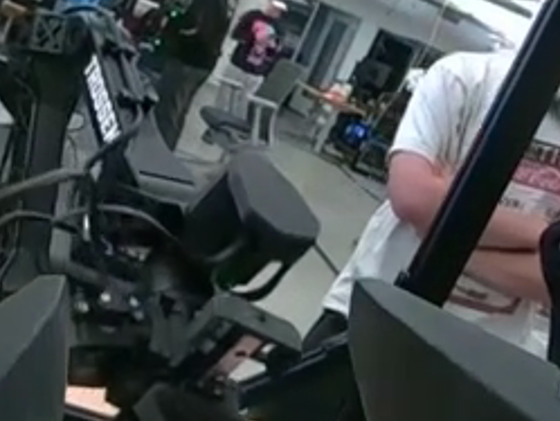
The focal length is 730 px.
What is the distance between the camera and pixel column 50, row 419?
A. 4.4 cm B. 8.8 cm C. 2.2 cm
B. 8.8 cm
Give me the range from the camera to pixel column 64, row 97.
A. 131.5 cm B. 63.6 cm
B. 63.6 cm
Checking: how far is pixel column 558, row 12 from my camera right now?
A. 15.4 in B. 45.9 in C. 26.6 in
C. 26.6 in
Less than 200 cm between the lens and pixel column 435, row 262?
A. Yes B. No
A. Yes
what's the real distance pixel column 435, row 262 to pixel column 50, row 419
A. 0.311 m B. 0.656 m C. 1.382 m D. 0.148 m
B. 0.656 m
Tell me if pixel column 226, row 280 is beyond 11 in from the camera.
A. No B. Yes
B. Yes
